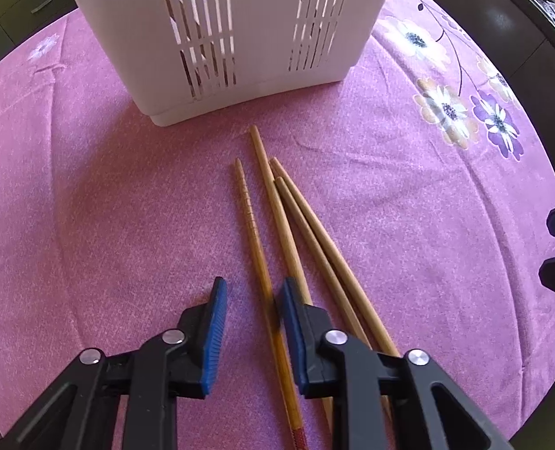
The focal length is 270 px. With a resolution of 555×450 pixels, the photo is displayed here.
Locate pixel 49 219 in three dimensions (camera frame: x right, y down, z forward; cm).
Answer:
(-13.8, -0.3, 12.4)

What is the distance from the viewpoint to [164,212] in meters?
0.132

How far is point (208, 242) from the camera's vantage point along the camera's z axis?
13.1cm

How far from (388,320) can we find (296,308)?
68mm

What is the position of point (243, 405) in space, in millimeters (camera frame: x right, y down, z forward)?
(-15, 90, 114)

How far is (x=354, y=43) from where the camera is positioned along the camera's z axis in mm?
123

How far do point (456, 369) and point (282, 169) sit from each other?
0.164 meters

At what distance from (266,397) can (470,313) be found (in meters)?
0.132

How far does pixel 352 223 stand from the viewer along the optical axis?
5.50 inches

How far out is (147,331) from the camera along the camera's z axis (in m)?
0.118

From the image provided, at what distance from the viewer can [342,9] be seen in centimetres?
9.5

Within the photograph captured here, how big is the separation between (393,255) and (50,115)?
0.252 meters

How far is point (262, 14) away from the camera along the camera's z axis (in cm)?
8.7

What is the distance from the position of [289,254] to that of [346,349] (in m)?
0.065

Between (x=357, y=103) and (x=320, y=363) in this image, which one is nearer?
(x=320, y=363)

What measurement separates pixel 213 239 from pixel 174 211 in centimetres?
2.6

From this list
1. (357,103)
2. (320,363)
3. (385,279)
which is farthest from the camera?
(357,103)

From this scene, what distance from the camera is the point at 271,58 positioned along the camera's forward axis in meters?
0.117

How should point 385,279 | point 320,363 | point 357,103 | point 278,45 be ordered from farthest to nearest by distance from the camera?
1. point 357,103
2. point 385,279
3. point 278,45
4. point 320,363

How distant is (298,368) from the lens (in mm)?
71

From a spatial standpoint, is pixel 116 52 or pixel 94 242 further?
pixel 94 242

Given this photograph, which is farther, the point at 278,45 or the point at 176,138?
the point at 176,138

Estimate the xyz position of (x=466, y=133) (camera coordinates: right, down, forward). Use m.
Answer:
(0.146, -0.068, 0.164)
